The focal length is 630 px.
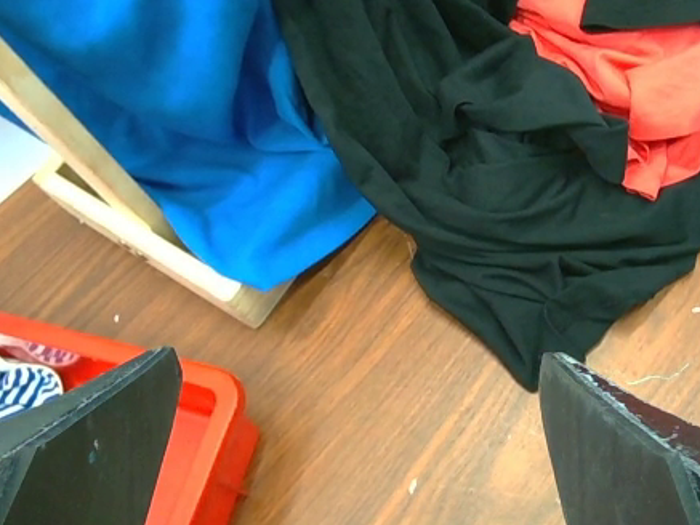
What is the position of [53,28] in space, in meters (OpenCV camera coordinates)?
(-0.170, -0.135, 0.368)

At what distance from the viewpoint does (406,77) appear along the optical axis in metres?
0.42

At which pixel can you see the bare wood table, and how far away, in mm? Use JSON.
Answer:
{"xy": [398, 516], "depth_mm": 378}

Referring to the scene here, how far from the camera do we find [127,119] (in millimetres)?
472

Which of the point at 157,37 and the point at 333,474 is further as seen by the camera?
the point at 333,474

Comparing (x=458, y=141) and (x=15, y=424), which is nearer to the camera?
(x=15, y=424)

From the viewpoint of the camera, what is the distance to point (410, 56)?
43.2cm

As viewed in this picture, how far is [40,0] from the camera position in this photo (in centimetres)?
35.8

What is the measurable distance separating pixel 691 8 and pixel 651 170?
0.357ft

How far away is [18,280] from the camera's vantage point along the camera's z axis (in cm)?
55.7

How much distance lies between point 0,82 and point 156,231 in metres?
0.15

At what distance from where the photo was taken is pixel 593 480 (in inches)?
4.26

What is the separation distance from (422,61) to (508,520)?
30.7cm

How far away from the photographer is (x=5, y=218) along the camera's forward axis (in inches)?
23.57

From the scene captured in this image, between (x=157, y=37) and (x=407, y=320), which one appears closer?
(x=157, y=37)

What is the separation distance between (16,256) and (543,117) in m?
0.47

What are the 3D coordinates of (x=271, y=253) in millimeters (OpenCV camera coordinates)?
(-53, -6, 435)

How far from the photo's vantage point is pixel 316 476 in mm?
403
